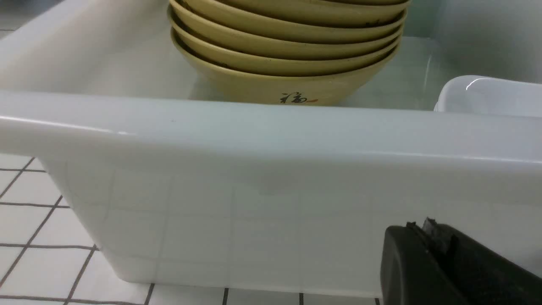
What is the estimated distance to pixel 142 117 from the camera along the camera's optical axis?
134 mm

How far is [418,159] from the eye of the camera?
12.4 centimetres

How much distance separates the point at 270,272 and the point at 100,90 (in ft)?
0.515

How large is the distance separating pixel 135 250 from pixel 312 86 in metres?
0.177

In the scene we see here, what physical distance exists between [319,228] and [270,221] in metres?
0.023

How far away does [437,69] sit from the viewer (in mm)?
504

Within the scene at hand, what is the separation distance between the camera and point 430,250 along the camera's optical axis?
0.100 metres

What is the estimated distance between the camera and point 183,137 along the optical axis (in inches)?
5.03

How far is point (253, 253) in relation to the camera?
198 mm

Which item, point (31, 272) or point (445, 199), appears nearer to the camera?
point (445, 199)

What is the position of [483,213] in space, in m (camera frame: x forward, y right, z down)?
(0.158, 0.086, 0.023)

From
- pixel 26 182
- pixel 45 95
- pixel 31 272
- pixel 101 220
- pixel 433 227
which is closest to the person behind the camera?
pixel 433 227

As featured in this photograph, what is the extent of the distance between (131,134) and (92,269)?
15.8cm

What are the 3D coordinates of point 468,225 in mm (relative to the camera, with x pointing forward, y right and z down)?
(164, 84, 29)

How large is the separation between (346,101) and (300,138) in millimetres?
315

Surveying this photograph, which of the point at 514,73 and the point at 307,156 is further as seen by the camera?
the point at 514,73

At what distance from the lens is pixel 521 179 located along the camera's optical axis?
0.404ft

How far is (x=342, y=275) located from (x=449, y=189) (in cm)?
10.0

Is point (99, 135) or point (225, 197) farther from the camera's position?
point (225, 197)

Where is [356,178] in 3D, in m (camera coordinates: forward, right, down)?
(0.127, 0.028, 0.007)

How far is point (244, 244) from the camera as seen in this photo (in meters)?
0.193

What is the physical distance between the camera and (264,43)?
0.278m

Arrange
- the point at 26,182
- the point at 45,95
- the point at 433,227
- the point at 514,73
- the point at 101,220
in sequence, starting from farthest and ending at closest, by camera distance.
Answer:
the point at 514,73, the point at 26,182, the point at 101,220, the point at 45,95, the point at 433,227
